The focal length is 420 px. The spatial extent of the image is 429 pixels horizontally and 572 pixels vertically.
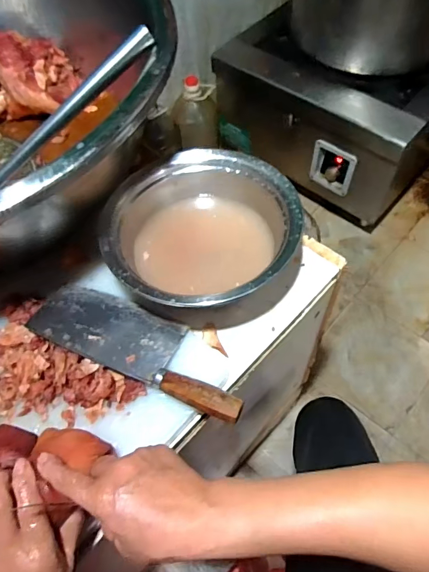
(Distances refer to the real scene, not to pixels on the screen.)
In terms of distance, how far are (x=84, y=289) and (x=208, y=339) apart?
0.601ft

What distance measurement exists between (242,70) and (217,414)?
112.3 cm

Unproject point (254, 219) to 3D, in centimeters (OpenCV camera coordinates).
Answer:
(6.0, -9.9, 62.6)

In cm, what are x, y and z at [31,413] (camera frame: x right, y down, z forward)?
(-21.5, 14.9, 49.2)

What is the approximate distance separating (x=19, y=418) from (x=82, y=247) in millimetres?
238

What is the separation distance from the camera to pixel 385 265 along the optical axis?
4.511ft

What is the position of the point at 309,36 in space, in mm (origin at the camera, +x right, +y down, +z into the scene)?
(275, -721, 1213)

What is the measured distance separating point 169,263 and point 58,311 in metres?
0.166

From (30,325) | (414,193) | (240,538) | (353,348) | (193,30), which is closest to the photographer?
(240,538)

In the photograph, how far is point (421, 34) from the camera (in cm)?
107.8

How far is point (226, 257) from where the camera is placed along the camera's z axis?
2.048 ft

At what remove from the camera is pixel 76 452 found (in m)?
0.396

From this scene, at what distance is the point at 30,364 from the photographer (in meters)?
0.505

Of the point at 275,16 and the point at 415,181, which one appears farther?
the point at 415,181

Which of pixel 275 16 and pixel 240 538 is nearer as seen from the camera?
pixel 240 538

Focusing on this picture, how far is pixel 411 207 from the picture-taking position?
1.447 meters

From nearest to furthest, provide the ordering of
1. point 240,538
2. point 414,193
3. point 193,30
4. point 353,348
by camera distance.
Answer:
point 240,538 → point 353,348 → point 193,30 → point 414,193

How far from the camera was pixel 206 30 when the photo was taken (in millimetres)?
1440

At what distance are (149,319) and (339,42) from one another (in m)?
1.015

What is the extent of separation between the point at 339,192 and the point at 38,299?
1.061 metres

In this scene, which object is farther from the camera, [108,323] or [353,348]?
[353,348]

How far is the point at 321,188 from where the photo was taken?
56.38 inches

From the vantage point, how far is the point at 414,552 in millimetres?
286
